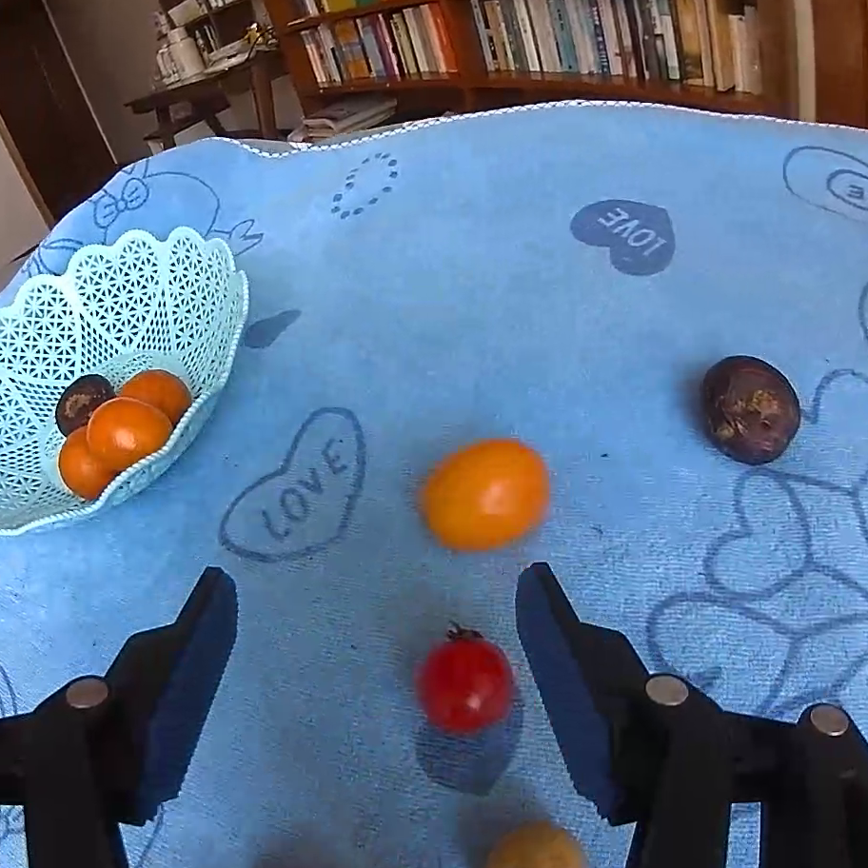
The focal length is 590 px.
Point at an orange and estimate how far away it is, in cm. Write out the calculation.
Pixel: (484, 496)
Edges: (423, 515), (547, 474)
Span in the image = √((547 − 423)² + (515 − 474)²) = 131 px
Actual span ≈ 4.5 cm
Depth = focal length × actual span / span in the image = 590 × 4.5 / 131 = 20.3 cm
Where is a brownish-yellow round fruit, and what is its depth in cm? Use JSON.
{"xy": [537, 865], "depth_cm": 11.0}
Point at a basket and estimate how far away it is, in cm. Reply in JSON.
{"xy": [135, 303], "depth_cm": 36.0}
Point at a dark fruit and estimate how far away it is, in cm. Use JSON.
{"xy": [749, 402], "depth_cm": 18.3}
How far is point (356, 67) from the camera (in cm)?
168.8
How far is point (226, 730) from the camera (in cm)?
18.0
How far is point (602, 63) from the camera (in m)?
1.094
